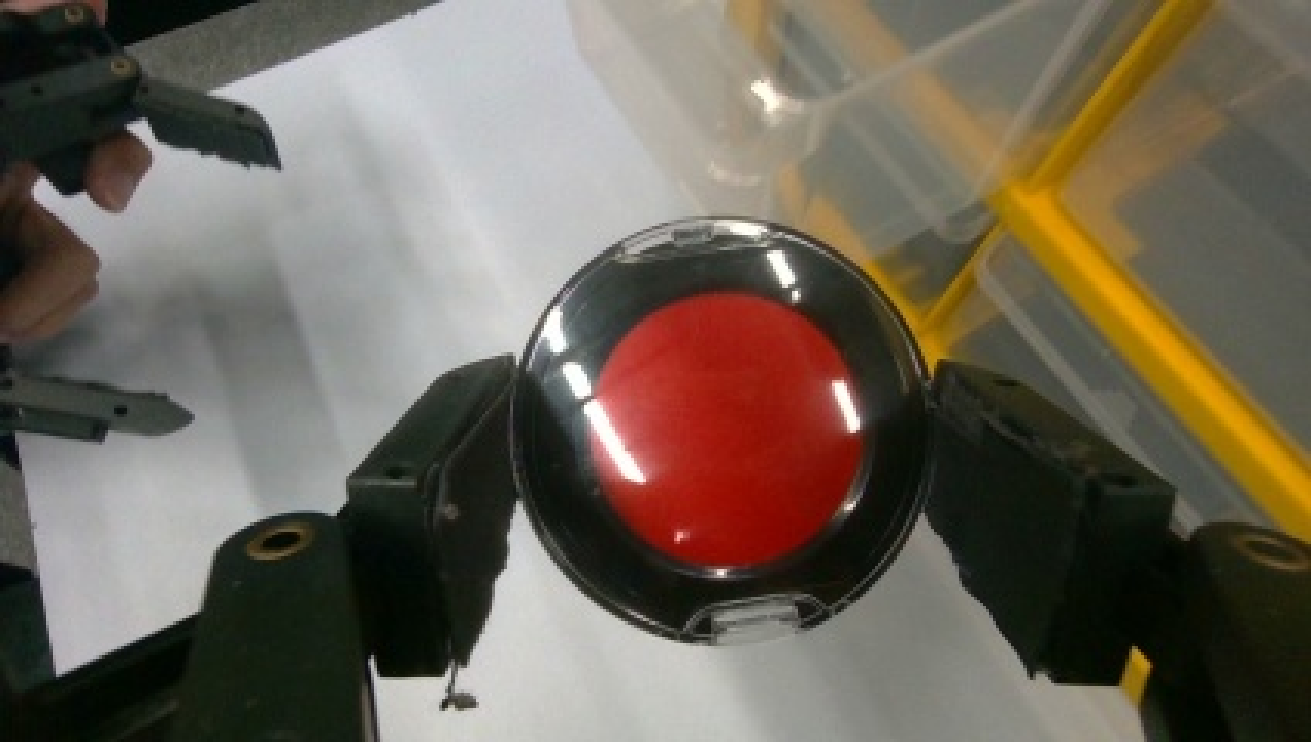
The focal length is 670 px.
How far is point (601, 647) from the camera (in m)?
0.260
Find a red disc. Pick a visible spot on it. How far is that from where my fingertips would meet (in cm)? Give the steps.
Where the fingertips would meet: at (707, 409), depth: about 11.2 cm
Red disc: at (721, 409), depth: about 8.4 cm
Forward = object depth - fingertip depth = 8.4 - 11.2 = -2.8 cm
Right of the fingertips: about 0.0 cm
Down from the fingertips: about -0.2 cm
Total distance = sqrt(forward^2 + right^2 + down^2) = sqrt((-2.8)^2 + 0.0^2 + (-0.2)^2) = 2.8 cm
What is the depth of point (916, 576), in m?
0.264
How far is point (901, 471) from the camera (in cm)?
8.3
